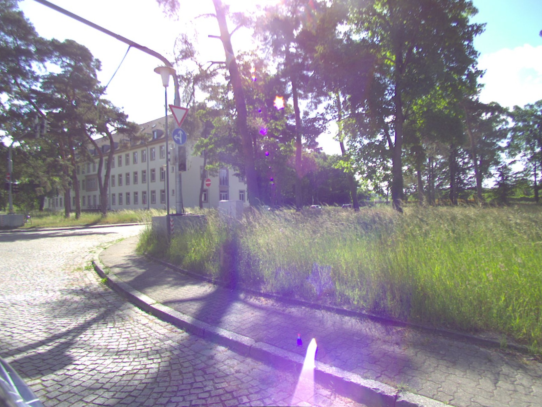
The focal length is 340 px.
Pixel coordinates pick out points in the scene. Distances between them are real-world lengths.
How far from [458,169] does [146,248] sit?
84.8m

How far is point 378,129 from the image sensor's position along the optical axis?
63.6 ft

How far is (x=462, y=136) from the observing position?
57.0ft

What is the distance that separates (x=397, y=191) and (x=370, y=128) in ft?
12.2

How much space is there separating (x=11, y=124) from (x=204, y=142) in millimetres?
15593

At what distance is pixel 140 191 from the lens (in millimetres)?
58965

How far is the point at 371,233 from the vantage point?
18.8ft

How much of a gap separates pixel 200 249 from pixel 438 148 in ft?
152

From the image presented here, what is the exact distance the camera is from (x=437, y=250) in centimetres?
436

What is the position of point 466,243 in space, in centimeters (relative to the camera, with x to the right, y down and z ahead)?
(268, 53, 461)

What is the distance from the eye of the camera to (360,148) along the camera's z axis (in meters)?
19.4

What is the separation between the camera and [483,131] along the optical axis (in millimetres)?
41790

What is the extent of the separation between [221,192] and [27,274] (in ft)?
162

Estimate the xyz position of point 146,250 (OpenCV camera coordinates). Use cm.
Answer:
(-377, 139, 1025)

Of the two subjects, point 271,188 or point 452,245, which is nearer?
point 452,245

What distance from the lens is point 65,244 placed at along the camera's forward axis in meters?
14.7

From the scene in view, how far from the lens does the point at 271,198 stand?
1884 inches

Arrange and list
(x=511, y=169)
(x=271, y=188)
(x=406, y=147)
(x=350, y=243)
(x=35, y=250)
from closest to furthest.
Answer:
(x=350, y=243)
(x=35, y=250)
(x=406, y=147)
(x=271, y=188)
(x=511, y=169)

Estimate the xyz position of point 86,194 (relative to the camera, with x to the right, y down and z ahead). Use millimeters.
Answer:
(-40555, -1857, 74594)

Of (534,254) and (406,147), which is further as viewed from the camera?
(406,147)

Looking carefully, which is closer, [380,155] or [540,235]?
[540,235]

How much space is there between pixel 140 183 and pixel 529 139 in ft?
278

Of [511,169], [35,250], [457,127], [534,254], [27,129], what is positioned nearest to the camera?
[534,254]
